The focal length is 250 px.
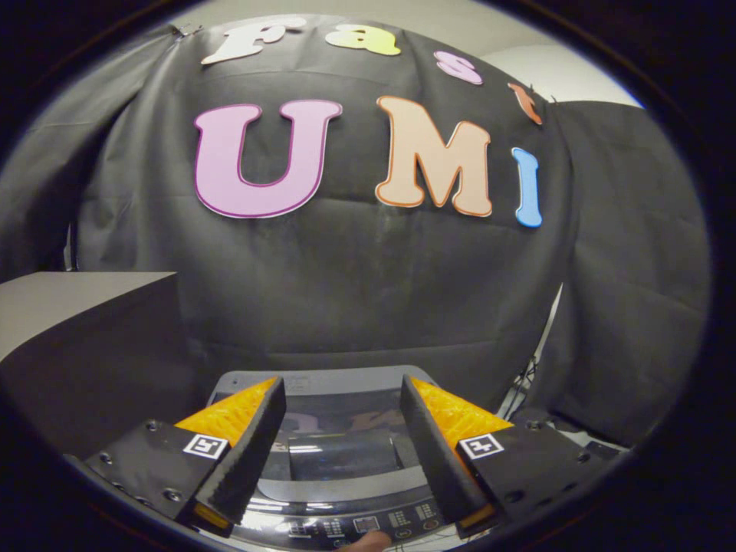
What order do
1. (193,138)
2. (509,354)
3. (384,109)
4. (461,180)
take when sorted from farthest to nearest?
1. (509,354)
2. (461,180)
3. (384,109)
4. (193,138)

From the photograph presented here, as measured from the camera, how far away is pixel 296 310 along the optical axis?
49.0cm

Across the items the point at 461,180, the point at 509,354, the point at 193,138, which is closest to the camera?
the point at 193,138

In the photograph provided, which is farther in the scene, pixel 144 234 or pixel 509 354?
pixel 509 354

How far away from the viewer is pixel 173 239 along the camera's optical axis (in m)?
0.388

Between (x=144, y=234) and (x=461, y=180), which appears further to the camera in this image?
(x=461, y=180)

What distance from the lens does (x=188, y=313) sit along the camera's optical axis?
42.3 centimetres

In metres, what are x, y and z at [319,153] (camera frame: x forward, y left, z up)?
(0.431, 0.090, 0.276)

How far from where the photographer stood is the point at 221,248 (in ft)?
1.387

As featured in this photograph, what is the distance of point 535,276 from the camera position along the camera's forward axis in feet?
2.255

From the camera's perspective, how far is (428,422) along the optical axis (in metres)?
0.090

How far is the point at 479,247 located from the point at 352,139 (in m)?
0.418

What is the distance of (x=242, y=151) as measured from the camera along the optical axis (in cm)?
38.5

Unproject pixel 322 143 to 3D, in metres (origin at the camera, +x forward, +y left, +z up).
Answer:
(0.425, 0.084, 0.299)

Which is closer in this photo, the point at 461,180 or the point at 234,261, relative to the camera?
the point at 234,261

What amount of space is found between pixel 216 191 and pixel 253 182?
0.075m

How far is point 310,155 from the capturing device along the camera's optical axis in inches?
16.77

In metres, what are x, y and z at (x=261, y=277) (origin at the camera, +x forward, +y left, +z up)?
(0.457, 0.207, -0.003)

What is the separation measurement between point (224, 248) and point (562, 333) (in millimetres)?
1197

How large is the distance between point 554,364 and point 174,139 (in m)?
1.540

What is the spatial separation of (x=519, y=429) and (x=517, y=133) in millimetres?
904

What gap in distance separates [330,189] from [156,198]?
14.69 inches

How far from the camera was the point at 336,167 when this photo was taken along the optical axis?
1.484 ft
